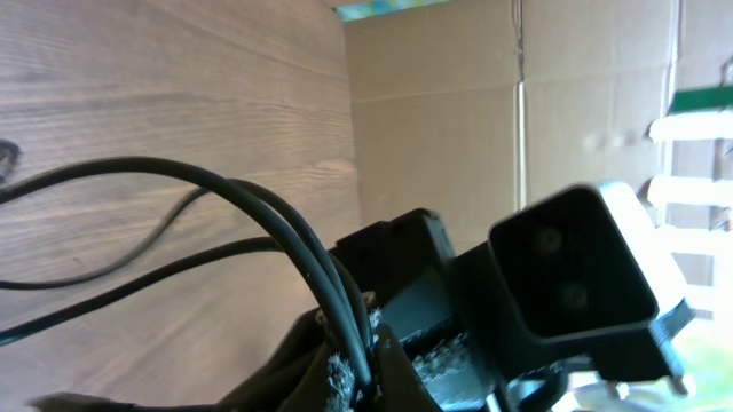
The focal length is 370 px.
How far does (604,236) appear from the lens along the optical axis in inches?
4.12

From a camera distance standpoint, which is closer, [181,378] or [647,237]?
[647,237]

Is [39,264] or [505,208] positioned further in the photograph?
[505,208]

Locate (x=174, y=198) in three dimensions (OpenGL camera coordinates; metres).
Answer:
(-0.241, 0.010, -0.462)

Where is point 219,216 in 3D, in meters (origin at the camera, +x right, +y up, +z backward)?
(-0.214, -0.014, -0.537)

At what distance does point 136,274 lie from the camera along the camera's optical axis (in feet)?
1.349

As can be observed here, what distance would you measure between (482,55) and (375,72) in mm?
279

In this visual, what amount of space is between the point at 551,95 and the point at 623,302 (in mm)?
931

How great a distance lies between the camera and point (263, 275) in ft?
2.070

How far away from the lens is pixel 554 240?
0.115m

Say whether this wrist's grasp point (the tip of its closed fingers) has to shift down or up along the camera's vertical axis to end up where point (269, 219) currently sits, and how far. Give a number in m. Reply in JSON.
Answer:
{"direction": "up", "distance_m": 0.031}

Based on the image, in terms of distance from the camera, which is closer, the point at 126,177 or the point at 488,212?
the point at 126,177

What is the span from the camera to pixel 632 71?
2.782 ft

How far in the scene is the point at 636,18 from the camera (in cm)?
83.0

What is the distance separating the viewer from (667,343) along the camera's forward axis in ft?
0.326

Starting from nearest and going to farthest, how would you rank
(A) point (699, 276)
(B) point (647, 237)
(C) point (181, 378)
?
(B) point (647, 237), (C) point (181, 378), (A) point (699, 276)

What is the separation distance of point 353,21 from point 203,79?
611 mm

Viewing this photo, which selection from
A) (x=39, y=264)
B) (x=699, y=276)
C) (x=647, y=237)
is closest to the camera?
(x=647, y=237)

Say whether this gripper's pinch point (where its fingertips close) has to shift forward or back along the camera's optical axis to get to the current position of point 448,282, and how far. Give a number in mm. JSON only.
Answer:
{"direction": "forward", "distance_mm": 44}

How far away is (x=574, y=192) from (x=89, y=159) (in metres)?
0.428

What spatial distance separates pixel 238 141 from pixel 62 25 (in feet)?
0.845

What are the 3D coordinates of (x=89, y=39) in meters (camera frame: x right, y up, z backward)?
(-0.280, 0.169, -0.371)

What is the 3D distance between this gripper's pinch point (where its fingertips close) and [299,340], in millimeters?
45

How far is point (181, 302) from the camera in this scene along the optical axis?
1.538ft

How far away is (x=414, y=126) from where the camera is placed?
99.8cm

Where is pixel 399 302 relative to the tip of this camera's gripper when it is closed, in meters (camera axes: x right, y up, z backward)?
(0.011, 0.002, -0.027)

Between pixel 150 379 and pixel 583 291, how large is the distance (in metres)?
0.475
